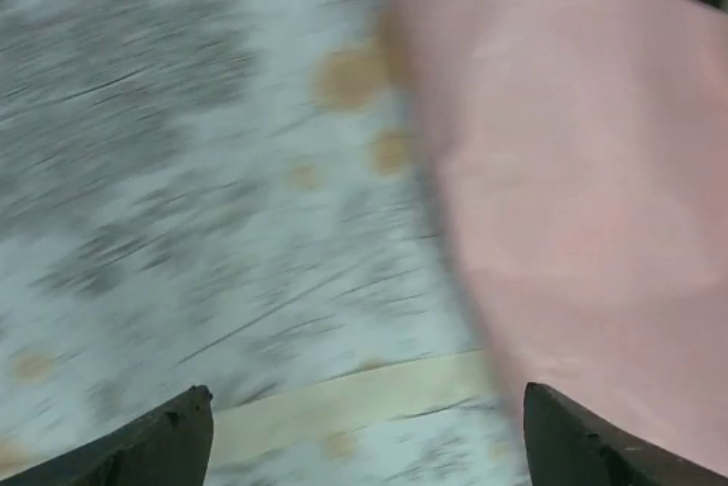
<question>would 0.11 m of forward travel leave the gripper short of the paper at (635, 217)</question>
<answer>yes</answer>
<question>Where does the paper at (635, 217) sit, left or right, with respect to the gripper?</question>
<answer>right</answer>
